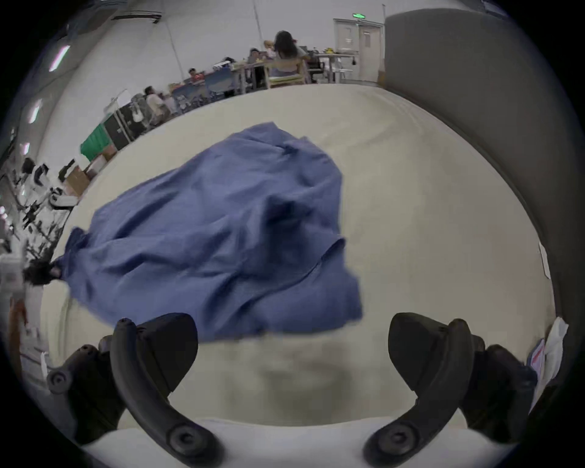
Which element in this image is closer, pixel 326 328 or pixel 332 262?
pixel 326 328

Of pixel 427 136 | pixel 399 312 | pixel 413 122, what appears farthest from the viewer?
pixel 413 122

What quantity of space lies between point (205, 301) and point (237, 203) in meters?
0.114

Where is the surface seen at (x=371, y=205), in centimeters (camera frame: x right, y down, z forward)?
(9.4, -3.5, 19.2)

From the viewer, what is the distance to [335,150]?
0.266m

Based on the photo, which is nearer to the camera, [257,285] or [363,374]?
[363,374]

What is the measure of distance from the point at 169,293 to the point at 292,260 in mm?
140

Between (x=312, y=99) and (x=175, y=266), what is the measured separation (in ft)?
2.122

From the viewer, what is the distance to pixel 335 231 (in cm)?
17.3

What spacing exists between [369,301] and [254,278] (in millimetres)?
105

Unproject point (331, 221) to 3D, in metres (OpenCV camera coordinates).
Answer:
(0.042, -0.014, 0.181)

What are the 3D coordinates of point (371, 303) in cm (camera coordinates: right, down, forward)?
(6.8, 5.9, 13.2)

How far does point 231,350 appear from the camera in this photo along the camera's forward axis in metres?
0.121

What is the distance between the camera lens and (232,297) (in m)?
0.147

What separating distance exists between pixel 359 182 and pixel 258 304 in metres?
0.192

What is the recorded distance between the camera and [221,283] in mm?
149

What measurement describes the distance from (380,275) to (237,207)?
0.550 feet

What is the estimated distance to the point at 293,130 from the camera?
0.331m

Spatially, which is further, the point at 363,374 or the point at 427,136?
the point at 427,136

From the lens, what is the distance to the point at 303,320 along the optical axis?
127 millimetres

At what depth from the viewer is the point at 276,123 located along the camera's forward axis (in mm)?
372

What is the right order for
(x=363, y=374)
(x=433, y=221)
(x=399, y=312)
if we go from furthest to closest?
(x=433, y=221) → (x=399, y=312) → (x=363, y=374)

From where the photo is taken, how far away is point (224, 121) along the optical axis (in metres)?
0.467
